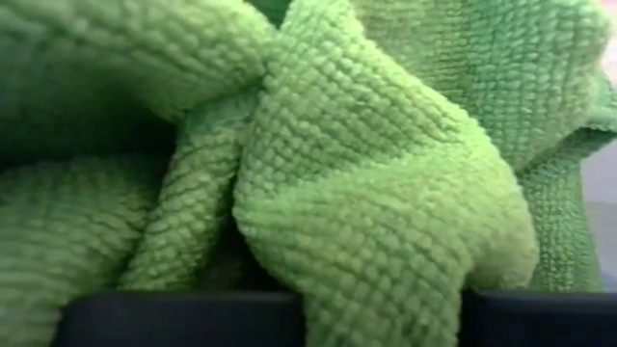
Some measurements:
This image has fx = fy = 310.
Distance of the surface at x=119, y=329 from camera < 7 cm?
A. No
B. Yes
B. Yes
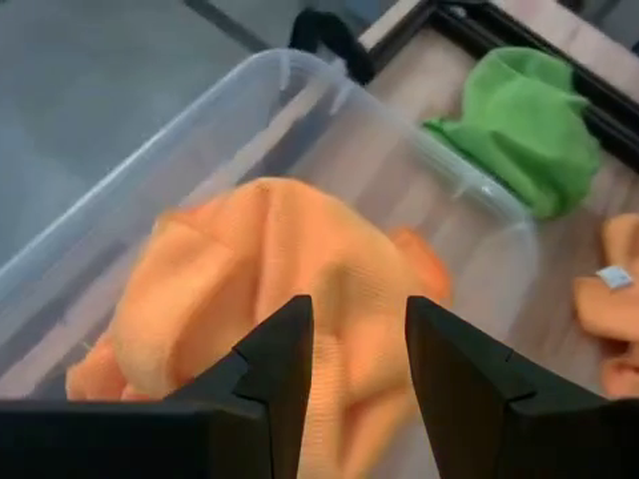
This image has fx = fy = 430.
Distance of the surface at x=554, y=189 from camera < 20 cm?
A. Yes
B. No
B. No
